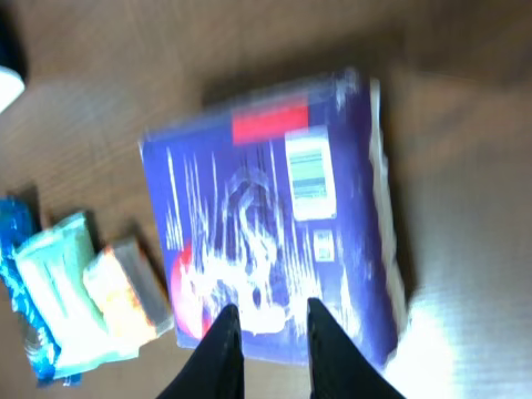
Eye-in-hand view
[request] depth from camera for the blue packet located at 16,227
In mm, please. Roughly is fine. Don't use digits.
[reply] three hundred thirty-seven millimetres
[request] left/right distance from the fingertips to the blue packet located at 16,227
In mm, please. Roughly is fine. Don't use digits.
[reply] left two hundred thirty-five millimetres
